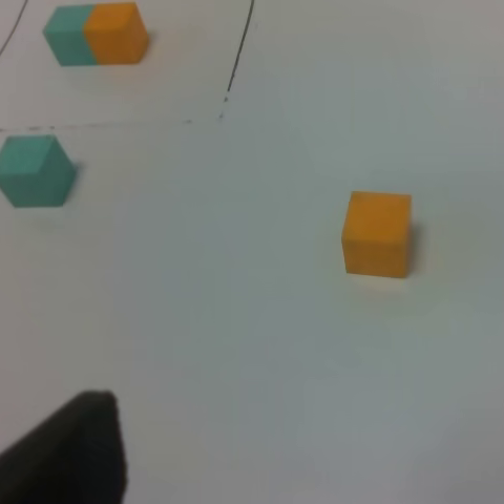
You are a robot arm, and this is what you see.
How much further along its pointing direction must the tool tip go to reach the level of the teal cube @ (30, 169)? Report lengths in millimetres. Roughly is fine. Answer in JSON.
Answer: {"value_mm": 366}
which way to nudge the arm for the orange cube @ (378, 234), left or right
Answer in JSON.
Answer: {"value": "right"}
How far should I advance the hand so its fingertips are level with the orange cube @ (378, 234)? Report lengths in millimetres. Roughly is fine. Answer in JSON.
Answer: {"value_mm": 267}
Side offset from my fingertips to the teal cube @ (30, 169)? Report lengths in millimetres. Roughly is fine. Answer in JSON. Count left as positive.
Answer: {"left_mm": 201}
